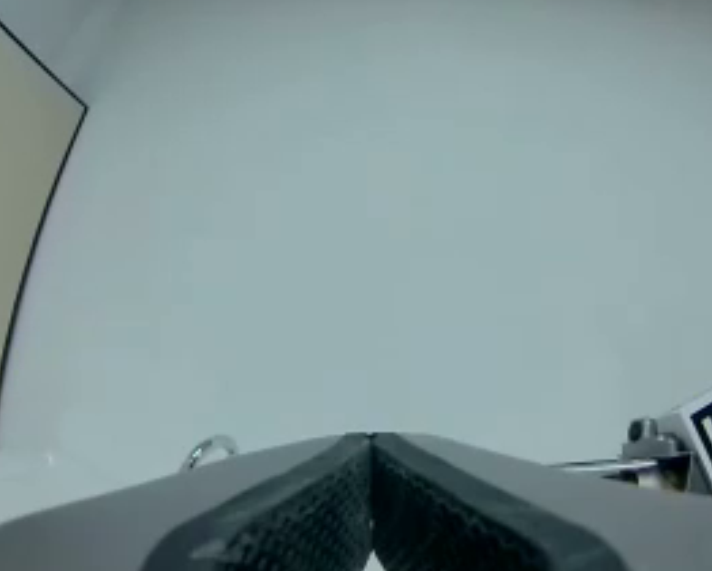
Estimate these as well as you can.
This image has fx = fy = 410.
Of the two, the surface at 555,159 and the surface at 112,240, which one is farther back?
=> surface at 112,240
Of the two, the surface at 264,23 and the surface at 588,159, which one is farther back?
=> surface at 264,23
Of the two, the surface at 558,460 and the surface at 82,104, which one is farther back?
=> surface at 82,104
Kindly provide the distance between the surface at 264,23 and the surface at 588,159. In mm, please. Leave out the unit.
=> 1078
